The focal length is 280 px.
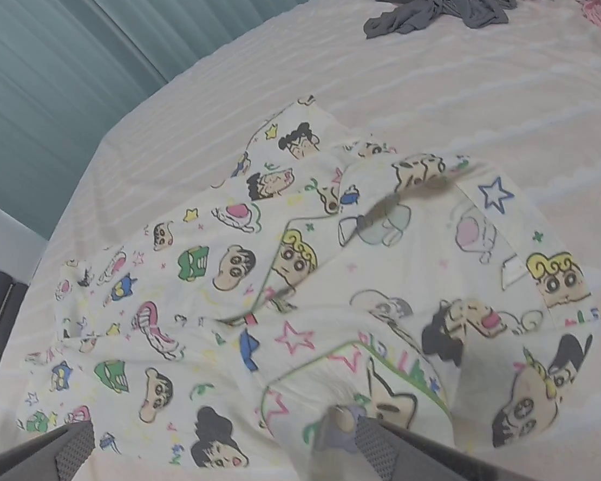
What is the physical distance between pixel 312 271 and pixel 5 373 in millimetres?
696

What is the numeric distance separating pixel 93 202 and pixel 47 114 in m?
1.298

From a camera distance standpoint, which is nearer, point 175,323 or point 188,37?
point 175,323

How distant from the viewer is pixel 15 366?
1.098ft

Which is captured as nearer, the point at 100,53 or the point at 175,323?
the point at 175,323

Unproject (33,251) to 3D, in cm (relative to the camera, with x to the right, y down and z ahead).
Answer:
(-214.3, 1.1, 161.9)

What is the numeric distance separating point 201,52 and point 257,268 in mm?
1480

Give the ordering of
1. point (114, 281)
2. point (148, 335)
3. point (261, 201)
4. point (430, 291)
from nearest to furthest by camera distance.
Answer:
point (430, 291)
point (148, 335)
point (261, 201)
point (114, 281)

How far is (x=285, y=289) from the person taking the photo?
22.9 centimetres

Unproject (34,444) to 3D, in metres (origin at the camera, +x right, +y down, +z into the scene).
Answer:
(-0.065, 0.052, 0.037)

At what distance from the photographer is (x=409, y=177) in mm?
214

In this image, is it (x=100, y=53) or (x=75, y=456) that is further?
(x=100, y=53)

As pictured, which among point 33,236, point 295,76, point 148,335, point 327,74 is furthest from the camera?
point 33,236

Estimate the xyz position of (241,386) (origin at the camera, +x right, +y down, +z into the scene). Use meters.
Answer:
(-0.035, 0.094, 0.164)

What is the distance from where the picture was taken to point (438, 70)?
350 mm

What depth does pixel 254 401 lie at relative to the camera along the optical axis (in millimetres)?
156

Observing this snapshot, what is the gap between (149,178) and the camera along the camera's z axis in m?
0.514

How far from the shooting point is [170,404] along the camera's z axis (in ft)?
0.593

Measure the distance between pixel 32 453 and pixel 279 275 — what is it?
20.0 centimetres

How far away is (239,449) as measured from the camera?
0.151 meters

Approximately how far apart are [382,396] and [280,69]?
0.620m

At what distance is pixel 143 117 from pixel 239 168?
82.6 cm

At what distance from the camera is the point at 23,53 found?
0.889m
